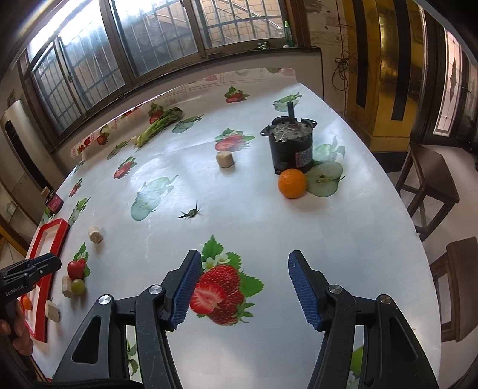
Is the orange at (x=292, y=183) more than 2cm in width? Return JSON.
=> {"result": true}
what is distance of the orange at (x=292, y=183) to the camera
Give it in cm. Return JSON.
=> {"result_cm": 20.2}
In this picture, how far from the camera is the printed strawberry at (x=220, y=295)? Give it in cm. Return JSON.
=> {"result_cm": 16.0}
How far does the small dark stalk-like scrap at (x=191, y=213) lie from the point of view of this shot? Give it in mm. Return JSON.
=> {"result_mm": 231}
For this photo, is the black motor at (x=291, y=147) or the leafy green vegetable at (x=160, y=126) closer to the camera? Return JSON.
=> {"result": "black motor"}
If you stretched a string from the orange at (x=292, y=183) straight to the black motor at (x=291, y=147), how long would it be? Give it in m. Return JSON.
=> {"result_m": 0.045}
